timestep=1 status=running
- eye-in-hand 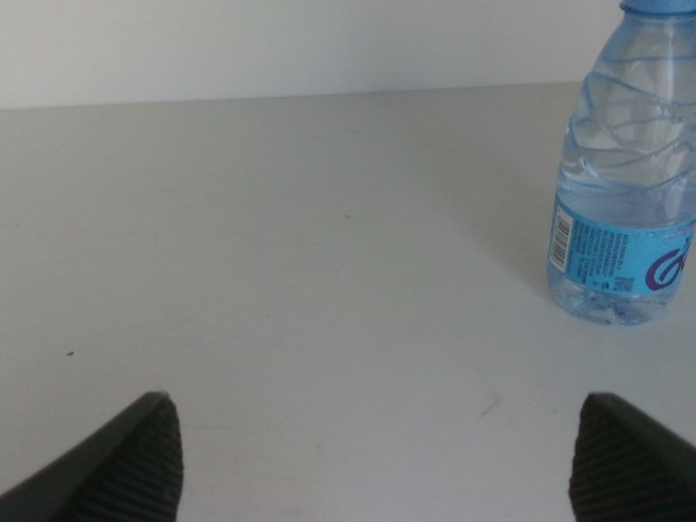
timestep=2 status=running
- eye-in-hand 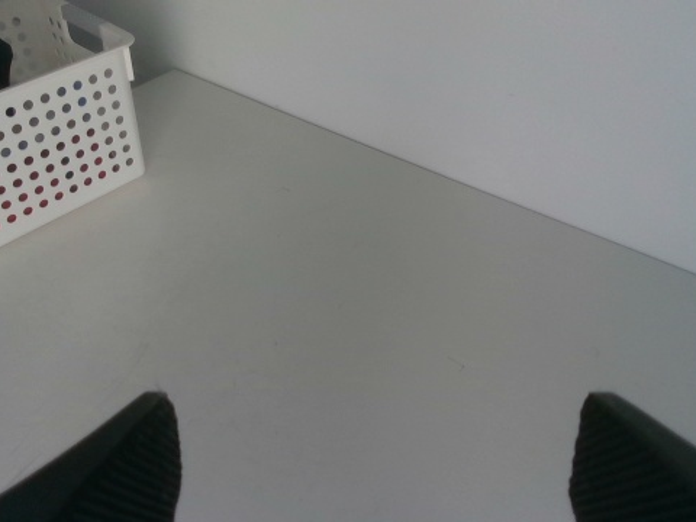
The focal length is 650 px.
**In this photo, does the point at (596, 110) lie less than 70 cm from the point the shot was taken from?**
yes

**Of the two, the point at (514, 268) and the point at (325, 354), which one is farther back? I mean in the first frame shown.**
Farther: the point at (514, 268)

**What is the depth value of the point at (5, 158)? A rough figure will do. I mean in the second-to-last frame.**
It's roughly 54 cm from the lens.

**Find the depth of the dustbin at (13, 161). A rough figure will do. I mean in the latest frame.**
Close to 55 cm.

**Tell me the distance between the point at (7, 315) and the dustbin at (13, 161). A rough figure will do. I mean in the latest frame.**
Just about 13 cm.

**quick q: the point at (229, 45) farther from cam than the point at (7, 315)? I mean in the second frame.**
yes

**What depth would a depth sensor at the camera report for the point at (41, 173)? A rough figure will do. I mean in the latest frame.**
Depth: 58 cm.

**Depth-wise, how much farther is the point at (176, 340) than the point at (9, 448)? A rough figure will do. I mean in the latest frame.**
Looks like 7 cm.

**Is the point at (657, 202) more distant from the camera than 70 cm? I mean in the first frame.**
no

